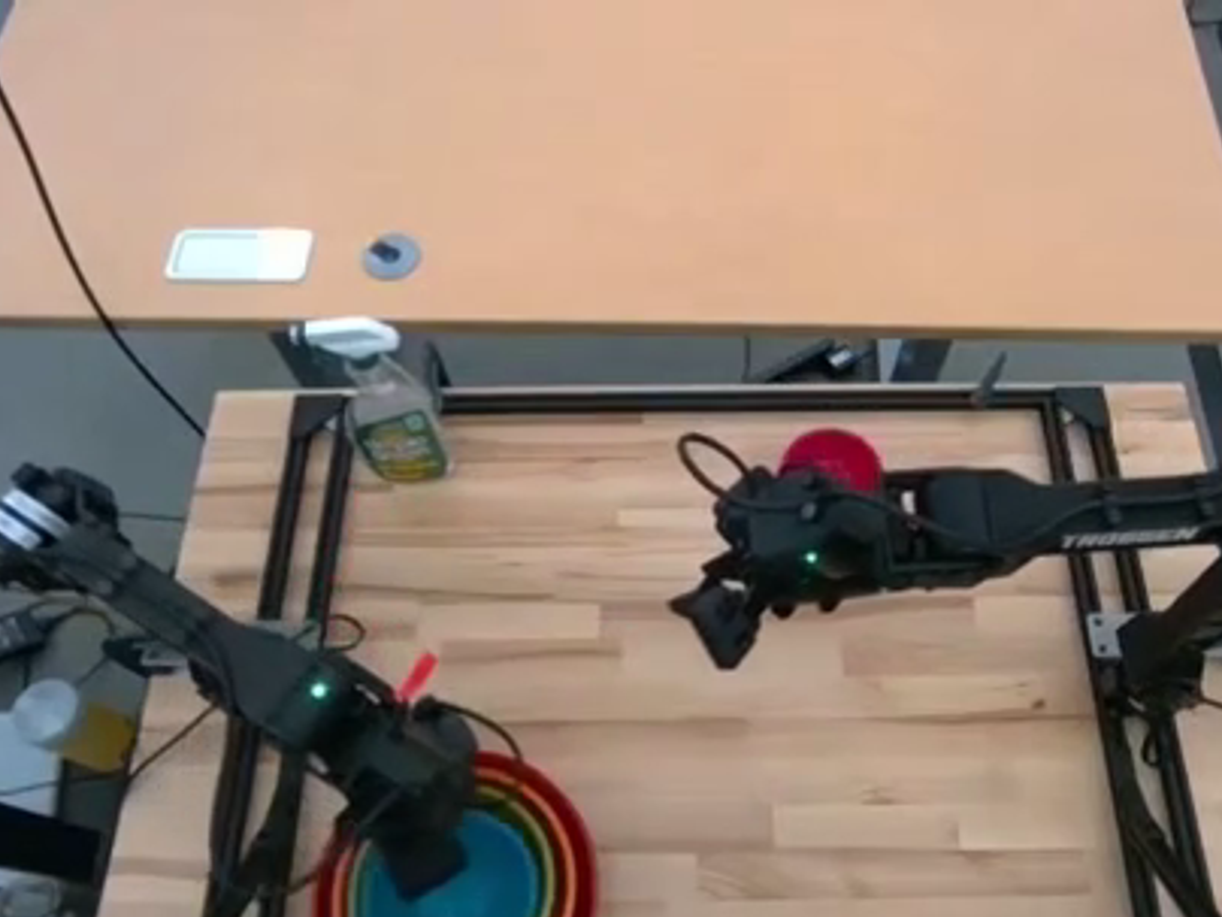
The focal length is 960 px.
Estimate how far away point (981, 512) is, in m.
0.635
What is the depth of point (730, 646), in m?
0.699
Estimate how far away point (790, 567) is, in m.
0.717
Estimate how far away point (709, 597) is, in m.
0.700
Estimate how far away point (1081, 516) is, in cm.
63.7
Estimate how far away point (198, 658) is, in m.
0.666
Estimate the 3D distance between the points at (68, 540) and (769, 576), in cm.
49.2
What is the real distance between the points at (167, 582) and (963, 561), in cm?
54.4
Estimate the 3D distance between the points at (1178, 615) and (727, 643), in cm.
42.9
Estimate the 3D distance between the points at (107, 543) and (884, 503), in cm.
53.5
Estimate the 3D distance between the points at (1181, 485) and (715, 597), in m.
0.324
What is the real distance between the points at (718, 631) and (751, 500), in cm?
10.0
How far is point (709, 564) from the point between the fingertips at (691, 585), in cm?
2.8
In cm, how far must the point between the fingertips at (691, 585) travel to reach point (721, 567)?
3.1
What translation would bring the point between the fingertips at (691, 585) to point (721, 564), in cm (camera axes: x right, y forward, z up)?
2.6, 0.7, 1.8
